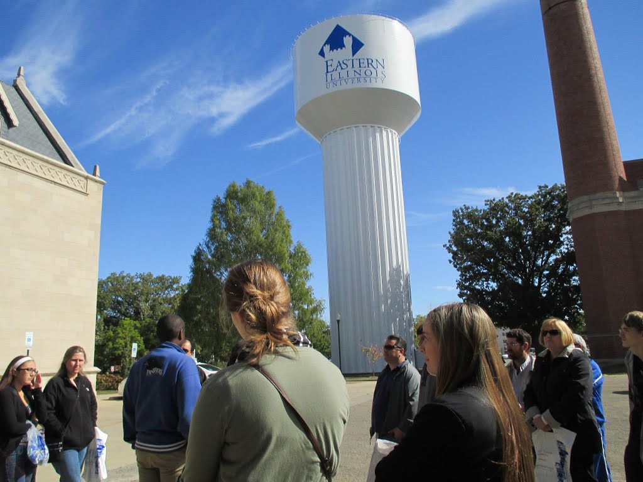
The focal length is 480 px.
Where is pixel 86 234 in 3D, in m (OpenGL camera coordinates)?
(-8.06, 0.23, -16.56)

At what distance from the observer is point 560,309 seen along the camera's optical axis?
1423 inches

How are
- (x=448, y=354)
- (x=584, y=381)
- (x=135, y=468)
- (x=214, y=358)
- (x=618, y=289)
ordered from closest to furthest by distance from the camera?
(x=448, y=354) → (x=584, y=381) → (x=135, y=468) → (x=618, y=289) → (x=214, y=358)

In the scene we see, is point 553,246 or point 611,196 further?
point 553,246

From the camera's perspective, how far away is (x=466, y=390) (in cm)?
177

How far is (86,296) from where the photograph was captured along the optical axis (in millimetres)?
16312

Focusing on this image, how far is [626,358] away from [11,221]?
51.3ft

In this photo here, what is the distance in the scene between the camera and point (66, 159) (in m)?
17.8

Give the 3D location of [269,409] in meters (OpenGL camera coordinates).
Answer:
(-0.19, -0.61, -1.74)

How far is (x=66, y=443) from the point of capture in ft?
16.0

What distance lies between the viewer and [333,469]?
197cm

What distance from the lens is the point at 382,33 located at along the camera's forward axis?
103ft

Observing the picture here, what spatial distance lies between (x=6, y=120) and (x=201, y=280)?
16634 millimetres

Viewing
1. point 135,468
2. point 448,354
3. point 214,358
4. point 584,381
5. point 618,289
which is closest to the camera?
point 448,354

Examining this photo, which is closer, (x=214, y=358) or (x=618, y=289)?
(x=618, y=289)

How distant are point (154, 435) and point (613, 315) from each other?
99.4ft

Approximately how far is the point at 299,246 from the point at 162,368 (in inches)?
1168

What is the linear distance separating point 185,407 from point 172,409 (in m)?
0.13

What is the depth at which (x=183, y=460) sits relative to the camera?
376 cm

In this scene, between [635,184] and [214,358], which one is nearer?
[635,184]

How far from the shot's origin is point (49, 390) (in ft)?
16.3

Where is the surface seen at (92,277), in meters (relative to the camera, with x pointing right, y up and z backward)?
(-7.89, -1.27, -16.64)

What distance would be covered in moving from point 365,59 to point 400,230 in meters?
11.2
